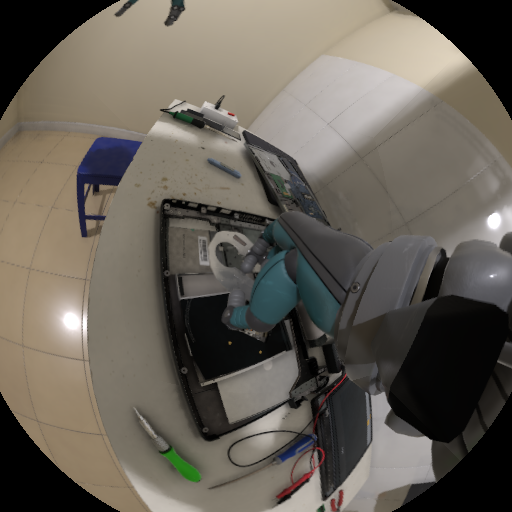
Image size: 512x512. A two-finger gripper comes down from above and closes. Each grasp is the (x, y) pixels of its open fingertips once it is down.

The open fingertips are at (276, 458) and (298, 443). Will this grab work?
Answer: No

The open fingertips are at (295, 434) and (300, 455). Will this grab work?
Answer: Yes

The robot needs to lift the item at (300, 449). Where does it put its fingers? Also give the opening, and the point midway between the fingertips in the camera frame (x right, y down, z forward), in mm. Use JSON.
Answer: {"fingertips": [[283, 443], [292, 457]], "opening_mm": 51, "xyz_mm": [52, 310, 148]}

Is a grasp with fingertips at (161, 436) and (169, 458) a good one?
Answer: No

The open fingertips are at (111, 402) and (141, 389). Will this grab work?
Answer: No

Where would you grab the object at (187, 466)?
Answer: [[152, 454], [179, 441]]

